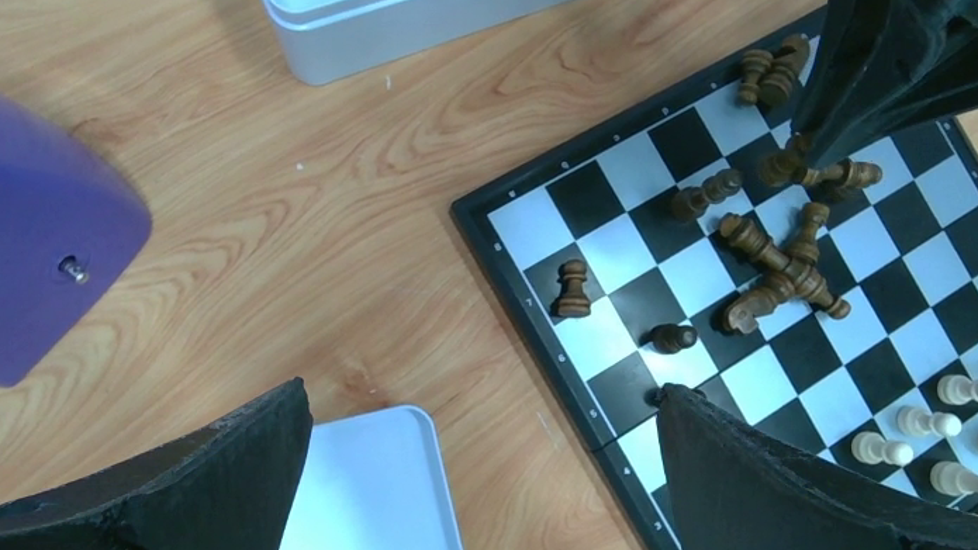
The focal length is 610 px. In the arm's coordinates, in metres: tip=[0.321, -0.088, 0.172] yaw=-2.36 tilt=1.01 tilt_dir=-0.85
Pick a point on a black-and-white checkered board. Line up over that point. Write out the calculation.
Black-and-white checkered board: at (928, 262)
Where the gripper would land: (454, 395)
Error right in the picture ~ 0.259 m
Error up in the picture ~ 0.075 m
Picture right, in the arm's axes = (cos(yaw), sin(yaw)) = (cos(-2.36), sin(-2.36)) = (-0.710, -0.704)
Picture up, in the arm's axes = (-sin(yaw), cos(yaw)) = (0.704, -0.710)
Move = error right * picture right + error up * picture up = 0.259 * (-0.710, -0.704) + 0.075 * (0.704, -0.710) = (-0.131, -0.236) m
New position = tip + move = (0.321, -0.088) + (-0.131, -0.236) = (0.190, -0.324) m
Length of the move = sqrt((-0.131)**2 + (-0.236)**2) = 0.270 m
Lined up before moving (within 0.02 m)? 0.270 >= 0.02, so no
